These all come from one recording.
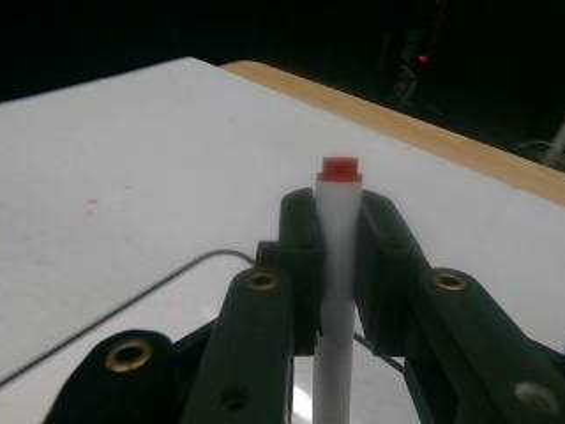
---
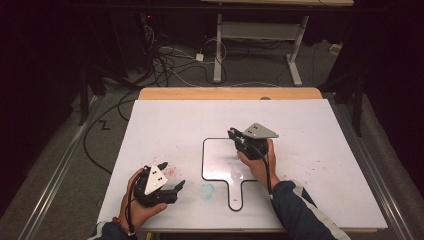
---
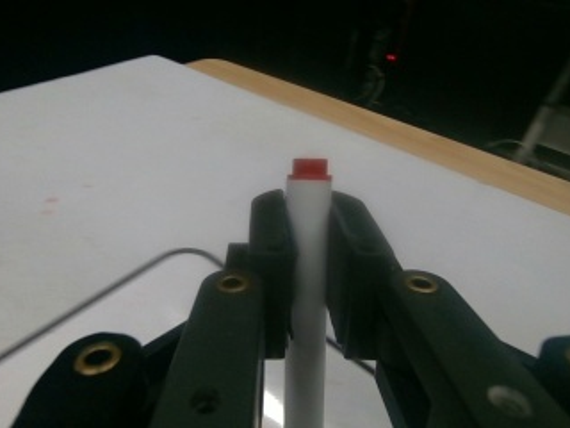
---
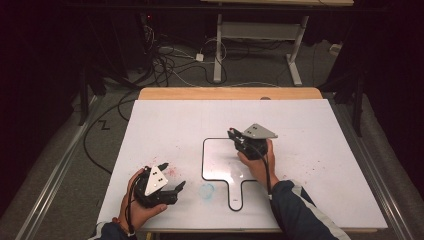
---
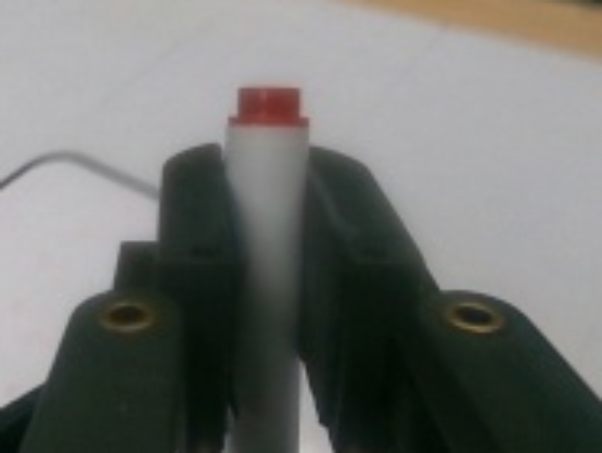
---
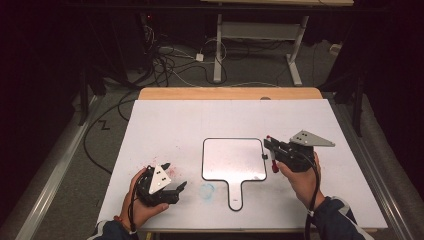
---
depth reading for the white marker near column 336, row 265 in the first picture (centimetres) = 9.3
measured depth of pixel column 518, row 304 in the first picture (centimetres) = 19.9
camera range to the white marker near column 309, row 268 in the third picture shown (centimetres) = 9.5
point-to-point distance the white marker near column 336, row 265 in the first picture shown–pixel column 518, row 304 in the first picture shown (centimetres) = 16.0
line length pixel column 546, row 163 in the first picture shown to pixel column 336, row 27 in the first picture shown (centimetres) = 91.3
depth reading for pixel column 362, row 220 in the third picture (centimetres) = 8.9
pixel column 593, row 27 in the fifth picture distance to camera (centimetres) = 43.1
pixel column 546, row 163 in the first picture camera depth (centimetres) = 135.9
